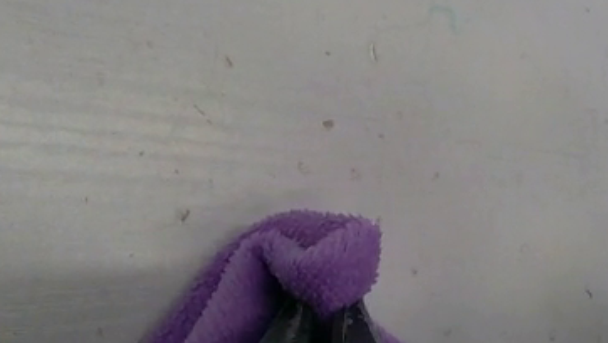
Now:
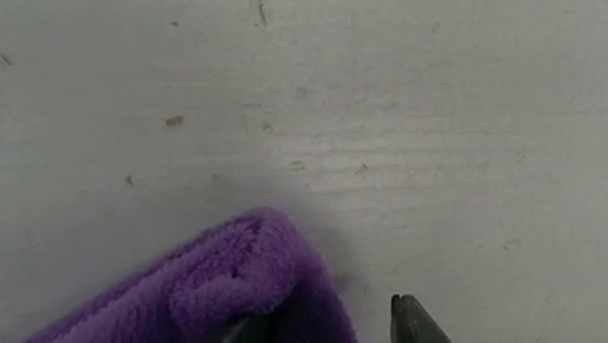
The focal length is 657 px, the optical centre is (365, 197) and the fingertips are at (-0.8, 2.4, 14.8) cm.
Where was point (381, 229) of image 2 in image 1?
[450, 225]
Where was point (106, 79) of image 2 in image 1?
[288, 86]
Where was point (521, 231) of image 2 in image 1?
[527, 237]
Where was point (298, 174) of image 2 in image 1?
[400, 175]
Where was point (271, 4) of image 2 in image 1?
[379, 49]
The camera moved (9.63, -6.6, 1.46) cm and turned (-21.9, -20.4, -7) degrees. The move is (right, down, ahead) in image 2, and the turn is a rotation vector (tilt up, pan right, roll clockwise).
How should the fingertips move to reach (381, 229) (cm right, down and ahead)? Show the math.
Same point in image 1: (450, 225)
Lens distortion: small
Corrected for the turn = (450, 225) rotated by (21.9, 20.4, 7) degrees = (740, -21)
Disparity in x = 740 - 381 = 359 px
Pixels from centre = 740 - 365 = 375 px
Depth = (focal length * move right - pixels from centre * move ahead) / disparity = (657 * 9.63 - 375 * 1.46) / 359 = (6326.91 - 547.5) / 359 = 5779.41 / 359 = 16.1 cm
Right of the camera = (x - centre x) * depth / focal length = (381 - 365) * 16.1 / 657 = 0.4 cm
Down from the camera = (y - centre y) * depth / focal length = (229 - 197) * 16.1 / 657 = 0.8 cm
From the fingertips = (right, down, depth) - fingertips = (0.4, 0.8, 16.1) - (-0.8, 2.4, 14.8) = (1.2, -1.6, 1.3) cm
Between the fingers? no
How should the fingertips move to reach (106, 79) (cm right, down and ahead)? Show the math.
Same point in image 1: (288, 86)
Lens distortion: small
Corrected for the turn = (288, 86) rotated by (21.9, 20.4, 7) degrees = (570, -210)
Disparity in x = 570 - 106 = 464 px
Pixels from centre = 570 - 365 = 205 px
Depth = (focal length * move right - pixels from centre * move ahead) / disparity = (657 * 9.63 - 205 * 1.46) / 464 = (6326.91 - 299.3) / 464 = 6027.61 / 464 = 13.0 cm
Right of the camera = (x - centre x) * depth / focal length = (106 - 365) * 13.0 / 657 = -5.1 cm
Down from the camera = (y - centre y) * depth / focal length = (79 - 197) * 13.0 / 657 = -2.3 cm
From the fingertips = (right, down, depth) - fingertips = (-5.1, -2.3, 13.0) - (-0.8, 2.4, 14.8) = (-4.3, -4.7, -1.8) cm
Between the fingers? no
